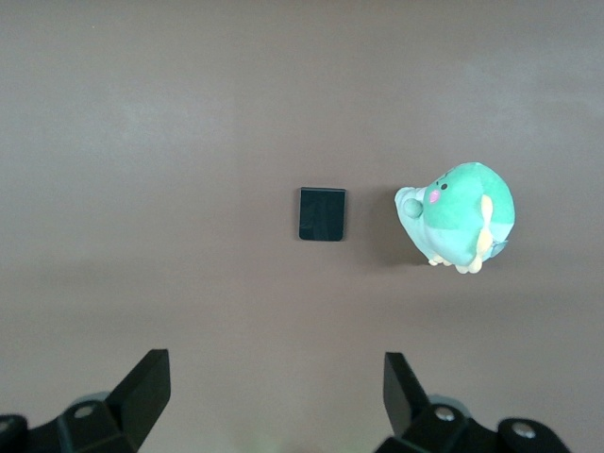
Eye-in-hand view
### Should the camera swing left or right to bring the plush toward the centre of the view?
right

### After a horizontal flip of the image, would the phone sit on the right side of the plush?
yes

